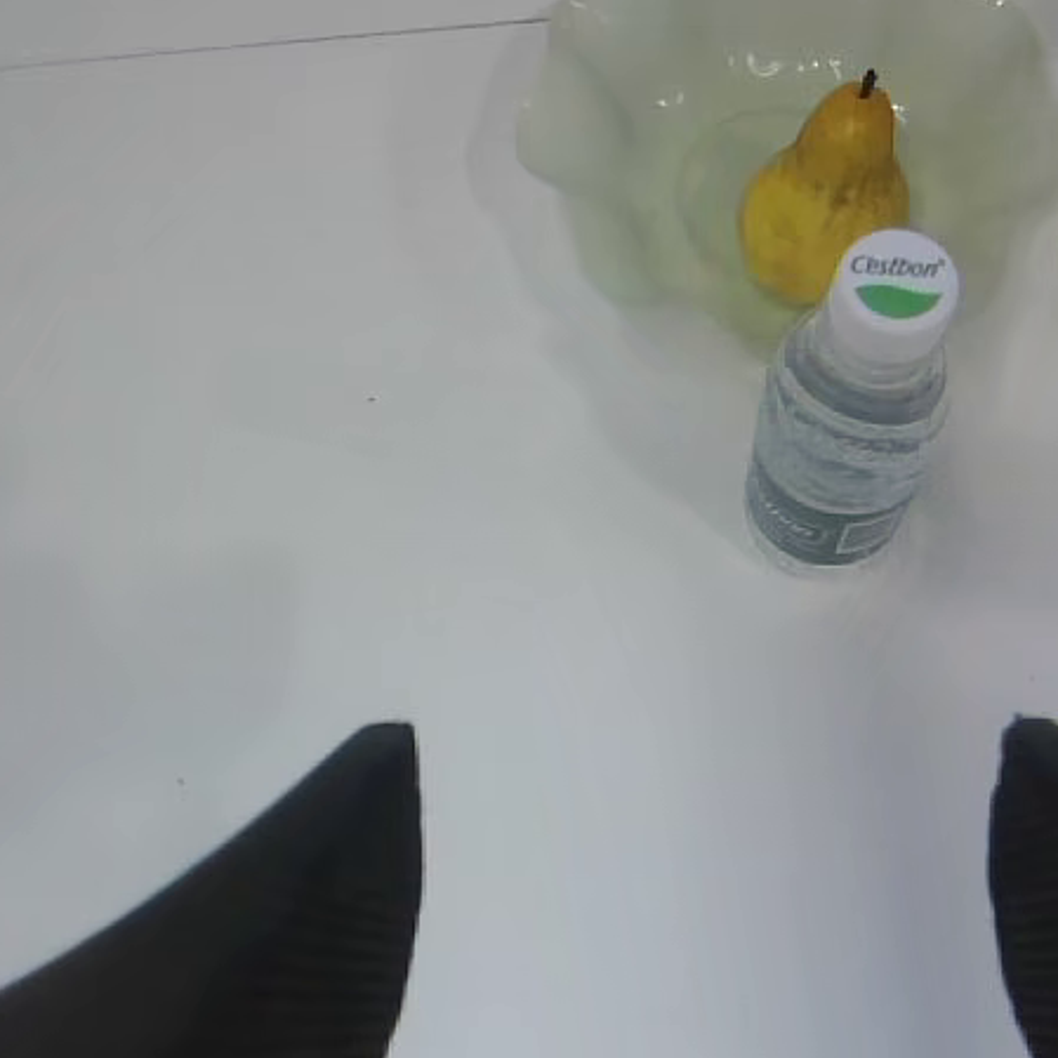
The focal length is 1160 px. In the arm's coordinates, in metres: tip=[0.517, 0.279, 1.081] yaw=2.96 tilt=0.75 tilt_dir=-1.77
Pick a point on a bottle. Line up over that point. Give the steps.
Bottle: at (854, 401)
Spot straight below the gripper: (671, 918)
Gap right in the image ≈ 0.046 m
Gap up in the image ≈ 0.130 m
Image right, in the arm's axes = (cos(yaw), sin(yaw)) = (cos(2.96), sin(2.96)) = (-0.984, 0.181)
Image up, in the arm's axes = (-sin(yaw), cos(yaw)) = (-0.181, -0.984)
Move = gap right × image right + gap up × image up = 0.046 × (-0.984, 0.181) + 0.130 × (-0.181, -0.984) = (-0.069, -0.120) m
Goal = tip + move = (0.517, 0.279) + (-0.069, -0.120) = (0.448, 0.159) m
Length of the move = √((-0.069)² + (-0.120)²) = 0.138 m
Lined up to begin with (within 0.02 m)? 0.138 ≥ 0.02, so no
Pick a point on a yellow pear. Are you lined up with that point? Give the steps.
Yellow pear: at (832, 189)
Spot straight below the gripper: (671, 918)
Gap right in the image ≈ 0.056 m
Gap up in the image ≈ 0.256 m
Image right, in the arm's axes = (cos(yaw), sin(yaw)) = (cos(2.96), sin(2.96)) = (-0.984, 0.181)
Image up, in the arm's axes = (-sin(yaw), cos(yaw)) = (-0.181, -0.984)
Move = gap right × image right + gap up × image up = 0.056 × (-0.984, 0.181) + 0.256 × (-0.181, -0.984) = (-0.101, -0.242) m
Goal = tip + move = (0.517, 0.279) + (-0.101, -0.242) = (0.416, 0.037) m
Length of the move = √((-0.101)² + (-0.242)²) = 0.262 m
Lined up (within 0.02 m)? 0.262 ≥ 0.02, so no
